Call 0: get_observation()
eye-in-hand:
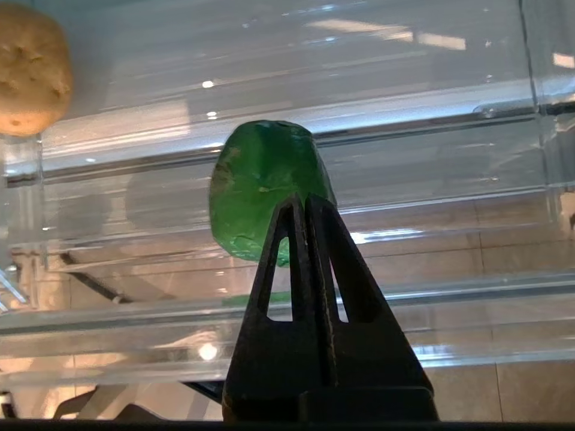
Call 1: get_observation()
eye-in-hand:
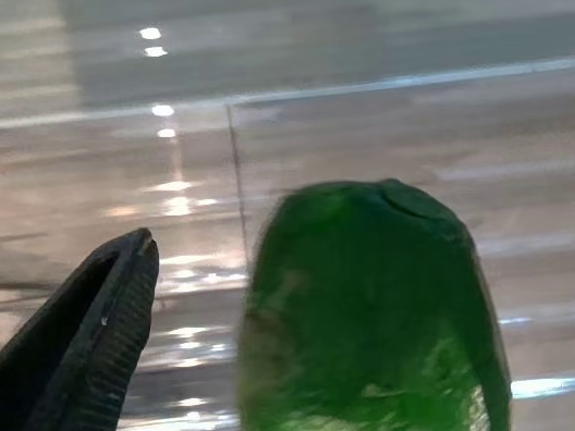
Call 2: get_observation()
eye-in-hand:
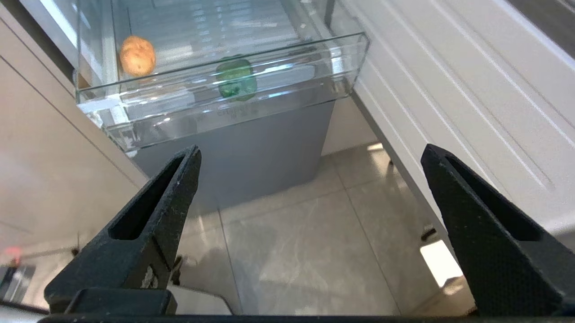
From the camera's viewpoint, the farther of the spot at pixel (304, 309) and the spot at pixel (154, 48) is the spot at pixel (304, 309).
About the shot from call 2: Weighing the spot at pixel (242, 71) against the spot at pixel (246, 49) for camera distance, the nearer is the spot at pixel (242, 71).
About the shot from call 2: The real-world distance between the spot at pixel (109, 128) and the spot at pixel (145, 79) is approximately 126 millimetres.
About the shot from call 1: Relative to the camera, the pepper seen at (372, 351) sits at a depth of 144 millimetres.
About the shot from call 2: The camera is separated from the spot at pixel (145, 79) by 436 millimetres.
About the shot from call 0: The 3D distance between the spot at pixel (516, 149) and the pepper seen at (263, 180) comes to 228 millimetres.
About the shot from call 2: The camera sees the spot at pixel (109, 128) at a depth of 492 millimetres.
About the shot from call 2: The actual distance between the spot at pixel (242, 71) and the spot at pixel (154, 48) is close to 284 millimetres.
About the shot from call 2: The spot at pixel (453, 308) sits 1068 millimetres from the camera.
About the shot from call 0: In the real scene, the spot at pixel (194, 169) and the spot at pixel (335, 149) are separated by 117 millimetres, point to point.
